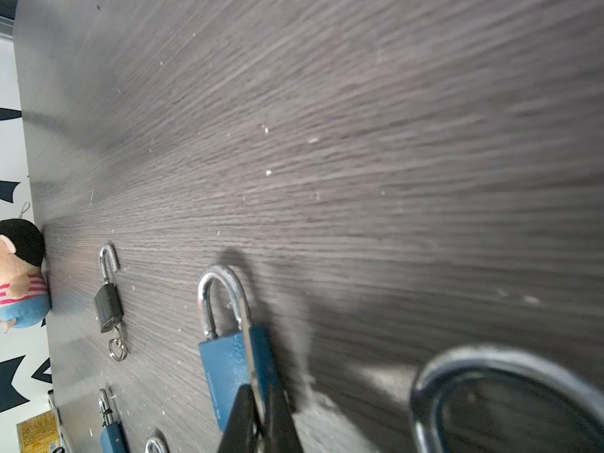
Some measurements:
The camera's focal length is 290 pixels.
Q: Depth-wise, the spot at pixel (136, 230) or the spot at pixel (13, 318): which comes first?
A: the spot at pixel (136, 230)
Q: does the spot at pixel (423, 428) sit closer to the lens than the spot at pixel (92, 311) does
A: yes
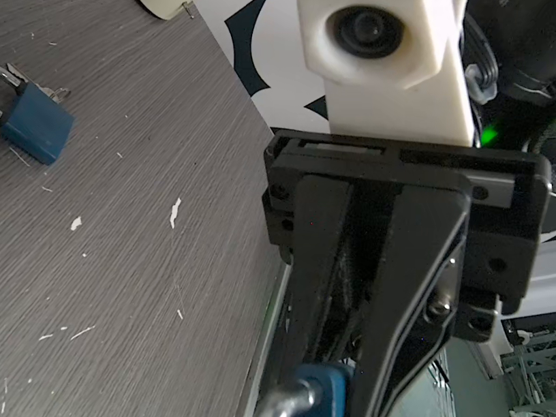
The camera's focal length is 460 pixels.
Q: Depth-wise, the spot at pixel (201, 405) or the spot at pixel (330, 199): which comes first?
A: the spot at pixel (330, 199)
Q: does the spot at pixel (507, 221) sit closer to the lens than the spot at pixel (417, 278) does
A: no
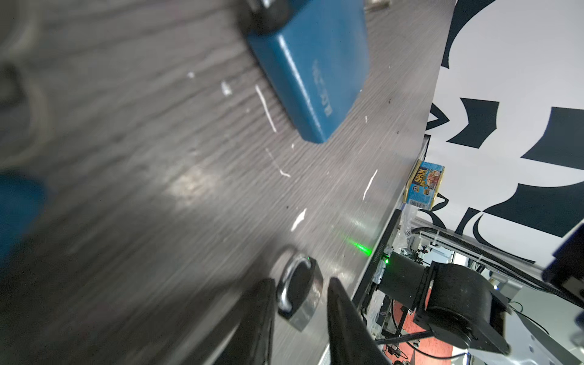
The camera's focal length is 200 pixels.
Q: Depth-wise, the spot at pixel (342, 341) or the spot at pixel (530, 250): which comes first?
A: the spot at pixel (342, 341)
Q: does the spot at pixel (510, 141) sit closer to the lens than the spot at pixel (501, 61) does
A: no
